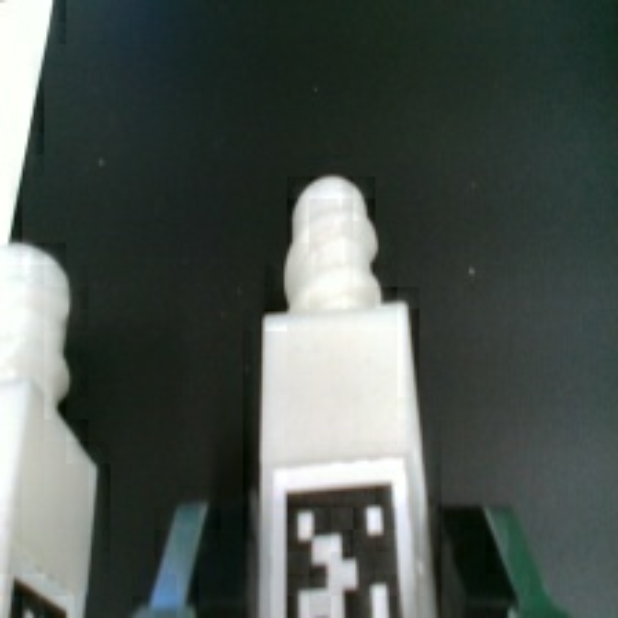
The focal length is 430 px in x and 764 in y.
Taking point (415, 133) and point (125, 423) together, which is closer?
point (125, 423)

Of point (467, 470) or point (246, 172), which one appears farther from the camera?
point (246, 172)

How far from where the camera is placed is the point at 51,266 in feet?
0.347

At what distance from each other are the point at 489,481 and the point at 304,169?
0.073m

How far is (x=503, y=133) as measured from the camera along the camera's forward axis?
0.138m

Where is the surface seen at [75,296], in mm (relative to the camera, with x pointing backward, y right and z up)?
(-125, -68, 1)

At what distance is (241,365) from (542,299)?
0.084 m

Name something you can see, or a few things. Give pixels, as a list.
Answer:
- white leg [343, 415]

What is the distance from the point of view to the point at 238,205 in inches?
5.24

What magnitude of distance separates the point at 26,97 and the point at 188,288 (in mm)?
75

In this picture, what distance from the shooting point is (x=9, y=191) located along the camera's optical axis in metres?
0.136

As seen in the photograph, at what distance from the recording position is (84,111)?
14.6 cm

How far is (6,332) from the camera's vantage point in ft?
0.319

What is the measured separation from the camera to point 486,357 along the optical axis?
0.384 feet

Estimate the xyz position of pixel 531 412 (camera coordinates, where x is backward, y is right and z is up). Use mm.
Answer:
(-112, 56, -16)

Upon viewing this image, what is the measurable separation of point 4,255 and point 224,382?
54 mm

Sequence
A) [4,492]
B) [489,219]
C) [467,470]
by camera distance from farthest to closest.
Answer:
1. [489,219]
2. [467,470]
3. [4,492]

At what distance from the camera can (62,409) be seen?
0.377 ft
